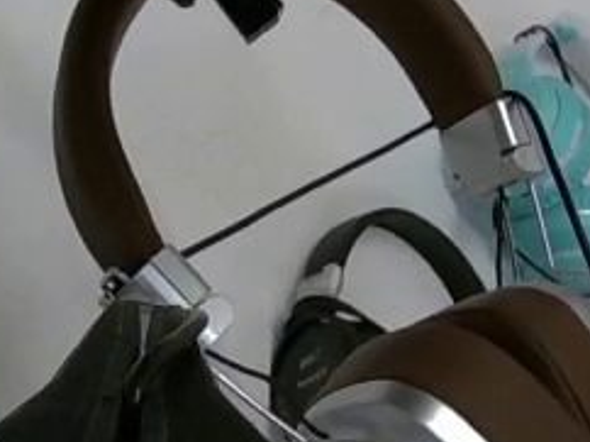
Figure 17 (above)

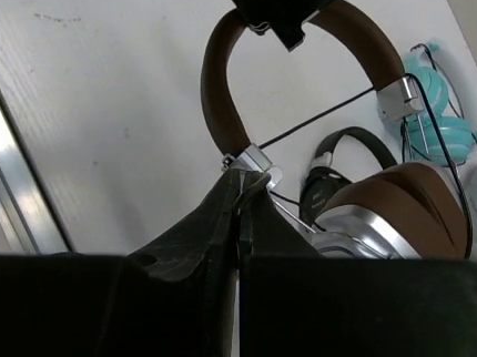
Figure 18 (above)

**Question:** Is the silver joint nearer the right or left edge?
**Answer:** right

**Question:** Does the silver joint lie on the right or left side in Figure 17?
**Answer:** right

